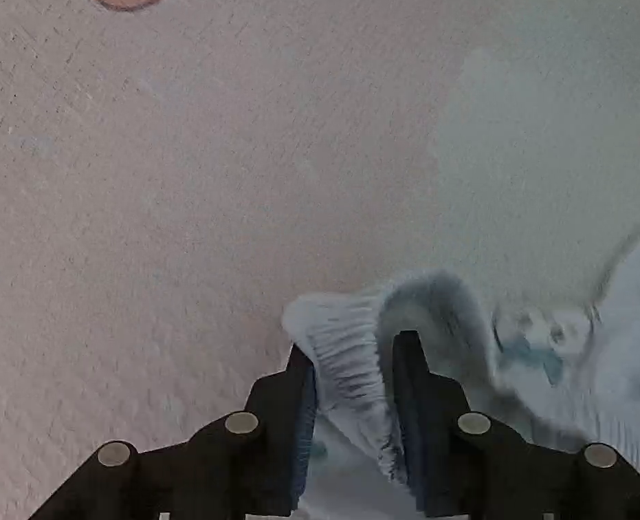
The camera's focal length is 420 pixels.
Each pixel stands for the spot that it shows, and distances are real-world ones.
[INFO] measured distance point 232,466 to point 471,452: 0.042 m
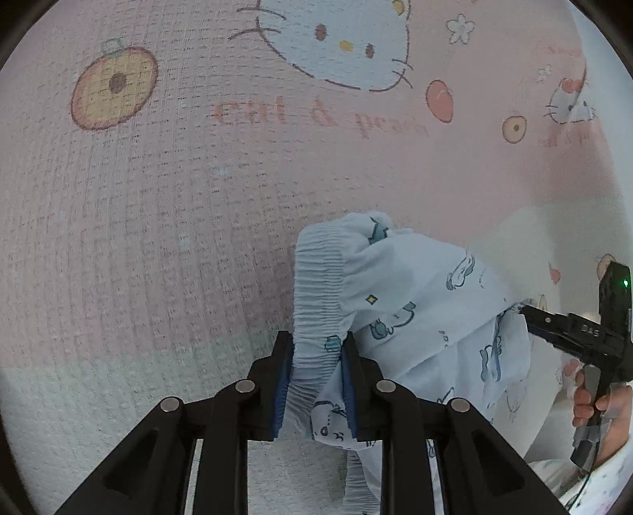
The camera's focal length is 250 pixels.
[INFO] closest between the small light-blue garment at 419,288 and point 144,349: point 144,349
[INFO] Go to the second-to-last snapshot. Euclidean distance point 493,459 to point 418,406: 0.021 m
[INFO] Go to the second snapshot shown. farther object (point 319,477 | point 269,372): point 319,477
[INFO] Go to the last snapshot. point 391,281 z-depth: 0.121 m
